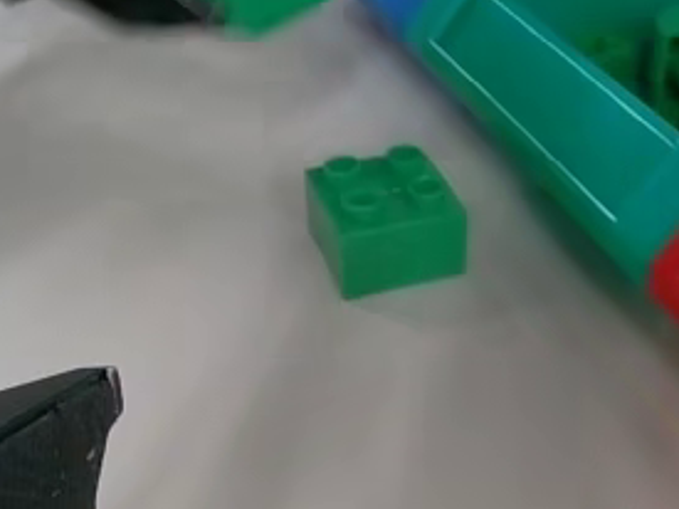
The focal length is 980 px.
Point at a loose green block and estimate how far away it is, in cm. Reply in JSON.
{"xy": [386, 221], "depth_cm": 23.2}
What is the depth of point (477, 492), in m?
0.195
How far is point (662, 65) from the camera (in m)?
0.283
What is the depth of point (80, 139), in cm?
30.1
